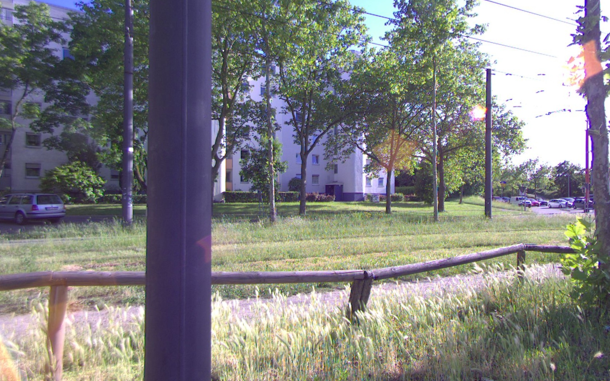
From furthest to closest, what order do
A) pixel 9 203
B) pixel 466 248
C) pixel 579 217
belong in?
1. pixel 9 203
2. pixel 466 248
3. pixel 579 217

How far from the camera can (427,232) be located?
42.6ft

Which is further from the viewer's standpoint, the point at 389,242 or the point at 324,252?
the point at 389,242

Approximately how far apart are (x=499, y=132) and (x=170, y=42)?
3285 centimetres

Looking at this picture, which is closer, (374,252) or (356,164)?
(374,252)

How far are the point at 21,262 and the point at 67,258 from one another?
98 cm

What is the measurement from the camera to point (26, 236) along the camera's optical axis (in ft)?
31.4

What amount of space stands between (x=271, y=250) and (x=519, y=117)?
30.2 meters

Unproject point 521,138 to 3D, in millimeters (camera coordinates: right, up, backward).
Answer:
(19459, 4454, -32305)

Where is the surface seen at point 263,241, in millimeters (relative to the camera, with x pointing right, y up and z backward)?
(-1112, -1362, -10295)

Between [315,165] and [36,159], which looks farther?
[315,165]

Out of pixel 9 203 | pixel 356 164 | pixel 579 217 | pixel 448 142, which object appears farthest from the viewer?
pixel 356 164

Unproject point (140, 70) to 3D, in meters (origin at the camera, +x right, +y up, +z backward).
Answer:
(-0.79, 0.56, -1.84)

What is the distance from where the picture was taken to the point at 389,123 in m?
34.7

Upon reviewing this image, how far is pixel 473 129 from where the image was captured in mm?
27844

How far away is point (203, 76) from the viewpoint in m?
2.14

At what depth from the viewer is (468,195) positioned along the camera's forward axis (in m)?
62.2

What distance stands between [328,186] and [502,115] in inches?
1092

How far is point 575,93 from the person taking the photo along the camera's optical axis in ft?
14.1

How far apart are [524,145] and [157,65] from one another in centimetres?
3533

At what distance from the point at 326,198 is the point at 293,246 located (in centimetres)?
3894

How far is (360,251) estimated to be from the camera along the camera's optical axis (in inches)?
329

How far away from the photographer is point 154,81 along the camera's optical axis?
1.82 m
